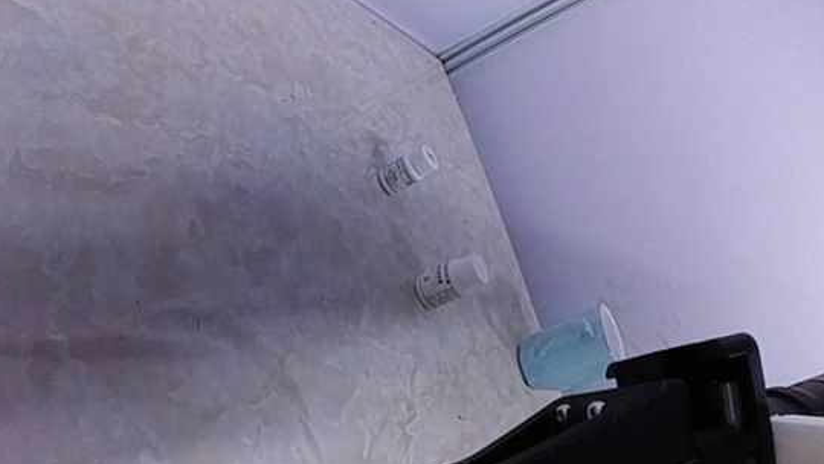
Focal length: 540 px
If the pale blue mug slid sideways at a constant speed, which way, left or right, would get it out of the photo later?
left
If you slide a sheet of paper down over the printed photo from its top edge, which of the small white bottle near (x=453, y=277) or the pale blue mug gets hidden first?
the small white bottle
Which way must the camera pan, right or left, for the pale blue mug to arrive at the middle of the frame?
right
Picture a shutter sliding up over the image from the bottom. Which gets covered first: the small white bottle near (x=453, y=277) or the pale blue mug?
the pale blue mug
